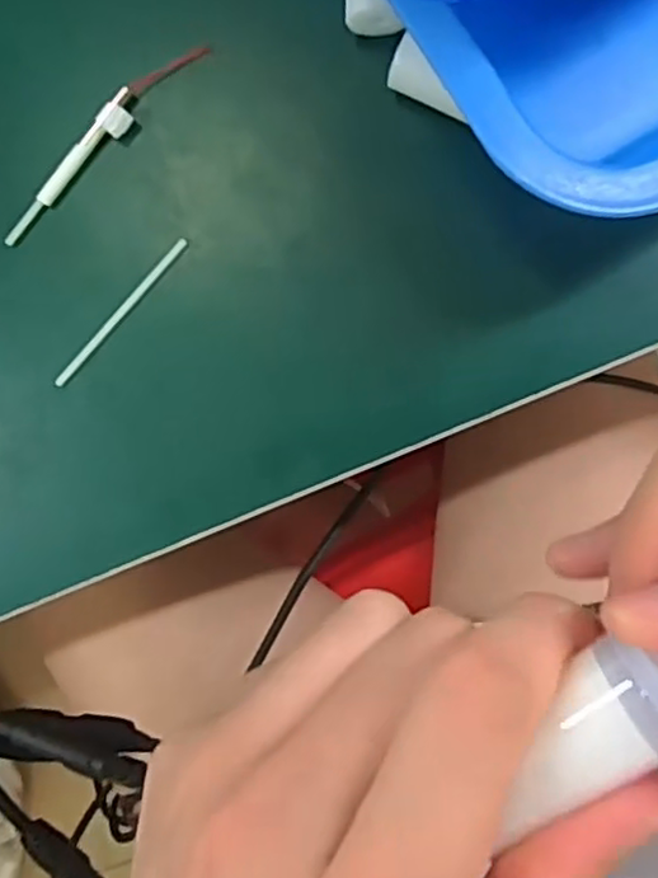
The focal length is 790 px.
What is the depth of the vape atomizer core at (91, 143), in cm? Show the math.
Edge pixels: (5, 246), (206, 46)
Actual size ≈ 8.9 cm
Size in pixels = √((206 − 5)² + (246 − 46)²) = 284 px
Depth = focal length × actual size / size in pixels = 790 × 8.9 / 284 = 24.8 cm
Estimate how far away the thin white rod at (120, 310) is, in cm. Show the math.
Edge pixels: (186, 239), (56, 387)
Actual size ≈ 6.2 cm
Size in pixels = √((186 − 56)² + (387 − 239)²) = 197 px
Depth = focal length × actual size / size in pixels = 790 × 6.2 / 197 = 24.9 cm
